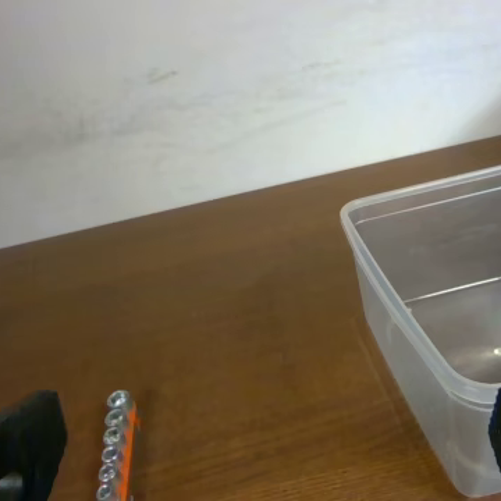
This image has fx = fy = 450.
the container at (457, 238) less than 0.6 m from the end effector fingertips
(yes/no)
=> yes
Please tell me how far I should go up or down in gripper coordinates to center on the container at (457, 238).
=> down 0.074 m
